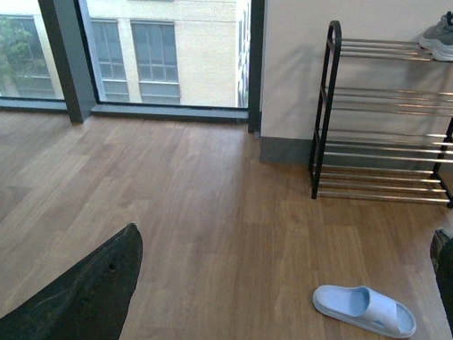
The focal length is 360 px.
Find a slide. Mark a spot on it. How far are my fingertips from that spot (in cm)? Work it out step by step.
Where the fingertips would meet: at (282, 236), depth ~ 10.2 cm
Slide: at (365, 310), depth ~ 74.7 cm
Forward = object depth - fingertip depth = 74.7 - 10.2 = 64.5 cm
Right of the fingertips ~ 23.2 cm
Down from the fingertips ~ 29.4 cm
Straight-line distance = sqrt(forward**2 + right**2 + down**2) = sqrt(64.5**2 + 23.2**2 + 29.4**2) = 74.6 cm
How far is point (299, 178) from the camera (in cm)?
122.2
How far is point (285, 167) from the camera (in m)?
1.28
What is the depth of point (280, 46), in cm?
111.0
